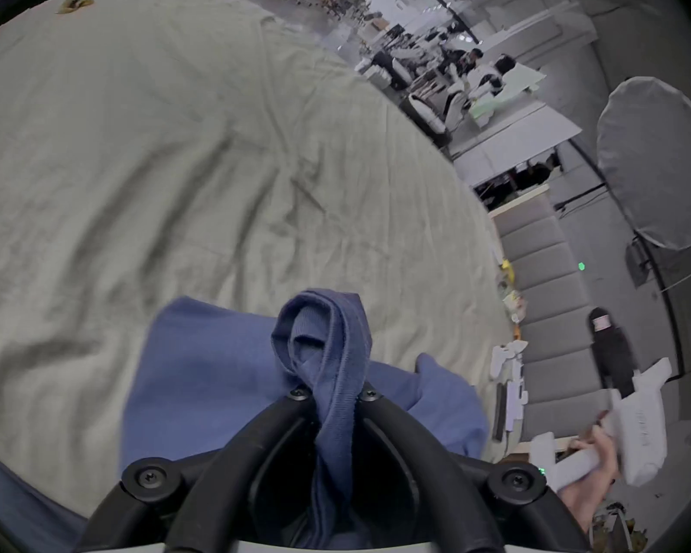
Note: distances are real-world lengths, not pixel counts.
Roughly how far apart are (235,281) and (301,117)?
0.994 ft

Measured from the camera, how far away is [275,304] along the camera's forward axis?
0.215 m

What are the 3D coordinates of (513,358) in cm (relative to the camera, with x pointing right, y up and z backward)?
(58.8, -28.7, -70.7)

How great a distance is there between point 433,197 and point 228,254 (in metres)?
0.566

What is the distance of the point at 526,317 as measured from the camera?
0.850 metres

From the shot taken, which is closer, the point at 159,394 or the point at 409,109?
the point at 159,394

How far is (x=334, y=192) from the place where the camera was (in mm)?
329

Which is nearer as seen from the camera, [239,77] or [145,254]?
[145,254]

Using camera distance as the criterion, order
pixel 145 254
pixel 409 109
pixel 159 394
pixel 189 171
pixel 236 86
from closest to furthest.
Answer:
pixel 159 394 < pixel 145 254 < pixel 189 171 < pixel 236 86 < pixel 409 109

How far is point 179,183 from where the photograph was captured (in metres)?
0.181

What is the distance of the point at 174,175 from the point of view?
0.590 feet

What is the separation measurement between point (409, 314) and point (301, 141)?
0.300 meters

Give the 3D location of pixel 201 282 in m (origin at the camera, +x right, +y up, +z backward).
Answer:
(-0.114, -0.005, -0.174)

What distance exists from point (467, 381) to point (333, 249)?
0.387m

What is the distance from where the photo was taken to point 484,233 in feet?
2.965

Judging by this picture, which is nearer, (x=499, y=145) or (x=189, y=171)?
(x=189, y=171)

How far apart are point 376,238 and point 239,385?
276 millimetres

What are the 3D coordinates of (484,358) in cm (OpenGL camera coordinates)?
(34.2, -20.2, -52.4)

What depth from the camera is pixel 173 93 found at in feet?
0.638

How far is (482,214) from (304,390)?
1.204m

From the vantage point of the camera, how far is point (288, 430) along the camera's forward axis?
70 millimetres

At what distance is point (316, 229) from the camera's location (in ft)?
0.927

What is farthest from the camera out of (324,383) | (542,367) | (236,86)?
(542,367)
